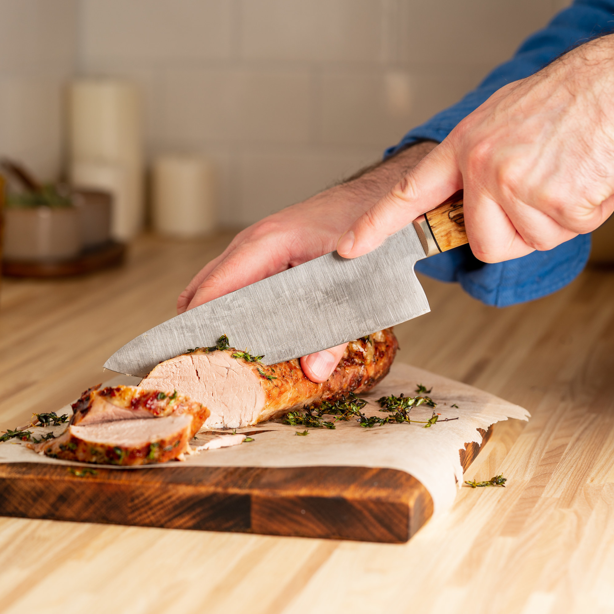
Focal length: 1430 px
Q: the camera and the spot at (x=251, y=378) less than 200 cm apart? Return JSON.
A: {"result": true}
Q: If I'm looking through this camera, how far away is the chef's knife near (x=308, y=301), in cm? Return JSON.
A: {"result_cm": 84.4}
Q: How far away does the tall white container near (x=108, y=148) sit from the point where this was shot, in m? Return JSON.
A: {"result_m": 1.474}
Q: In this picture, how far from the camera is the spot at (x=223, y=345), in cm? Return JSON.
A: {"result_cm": 84.3}
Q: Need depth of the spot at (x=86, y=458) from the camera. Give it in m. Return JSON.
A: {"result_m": 0.774}
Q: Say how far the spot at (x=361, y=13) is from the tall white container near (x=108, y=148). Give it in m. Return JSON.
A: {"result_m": 0.294}
